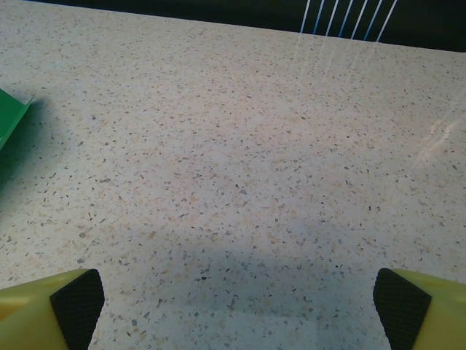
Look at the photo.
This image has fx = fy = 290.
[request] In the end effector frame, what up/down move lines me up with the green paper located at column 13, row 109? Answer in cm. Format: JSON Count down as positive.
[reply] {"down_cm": -2}
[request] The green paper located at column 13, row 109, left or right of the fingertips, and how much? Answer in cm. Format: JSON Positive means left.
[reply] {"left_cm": 18}
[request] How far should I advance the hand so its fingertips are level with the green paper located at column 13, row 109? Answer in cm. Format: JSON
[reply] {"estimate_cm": 16}
